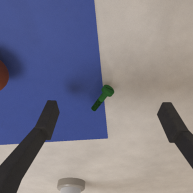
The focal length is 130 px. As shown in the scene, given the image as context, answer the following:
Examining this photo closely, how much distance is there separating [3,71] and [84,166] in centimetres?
30.0

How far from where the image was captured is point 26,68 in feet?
0.456

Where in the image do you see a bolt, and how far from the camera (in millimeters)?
(106, 92), 143 millimeters

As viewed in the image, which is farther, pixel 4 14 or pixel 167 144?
pixel 167 144

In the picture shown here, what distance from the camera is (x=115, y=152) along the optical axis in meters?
0.276

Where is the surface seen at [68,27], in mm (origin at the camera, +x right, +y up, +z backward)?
(-25, 61, -112)

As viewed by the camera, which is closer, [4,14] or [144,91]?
[4,14]

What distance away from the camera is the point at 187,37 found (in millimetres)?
118

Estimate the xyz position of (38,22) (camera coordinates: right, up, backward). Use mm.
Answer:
(-51, 65, -110)

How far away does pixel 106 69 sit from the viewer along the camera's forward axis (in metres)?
0.141

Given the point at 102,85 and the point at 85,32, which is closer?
the point at 85,32

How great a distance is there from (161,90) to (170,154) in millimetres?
204

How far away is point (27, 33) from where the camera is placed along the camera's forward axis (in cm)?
11.6

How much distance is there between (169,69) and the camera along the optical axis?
14.0cm

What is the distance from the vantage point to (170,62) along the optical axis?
0.442 ft

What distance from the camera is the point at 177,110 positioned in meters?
0.185

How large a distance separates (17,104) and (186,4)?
0.714 feet

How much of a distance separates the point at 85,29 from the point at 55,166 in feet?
1.106
